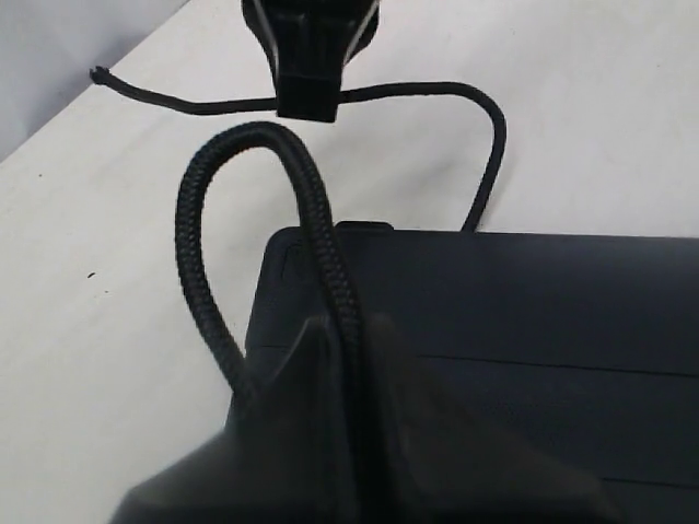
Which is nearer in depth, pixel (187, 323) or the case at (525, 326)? I'd say the case at (525, 326).
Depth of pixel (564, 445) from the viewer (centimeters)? Pixel (564, 445) sits about 19.1 cm away.
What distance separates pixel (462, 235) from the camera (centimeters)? I'd estimate 23.9 cm.
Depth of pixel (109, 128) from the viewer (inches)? That's 16.6 in.
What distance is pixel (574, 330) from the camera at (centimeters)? Around 20.9 cm.
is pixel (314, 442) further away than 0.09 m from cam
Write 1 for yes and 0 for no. 0
